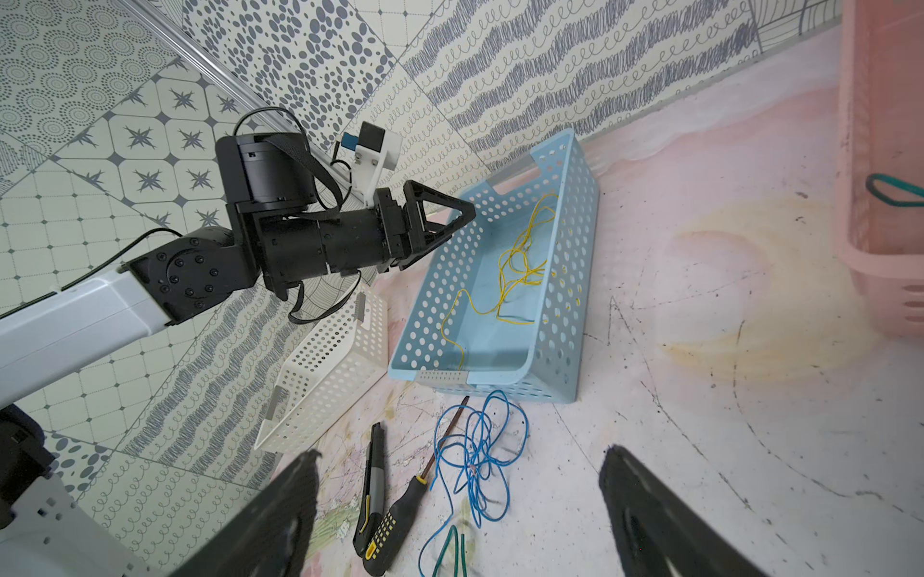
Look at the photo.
- wrist image vertical delta from the tool axis to the screwdriver at column 392, row 530: Down: 10.9 in.
- measured fingertip distance to the blue basket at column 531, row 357: 6.2 in.
- L/R of the screwdriver at column 392, row 530 w.r.t. gripper: Left.
- the screwdriver at column 392, row 530 ahead of fingertips along the approach axis: 5.1 in.
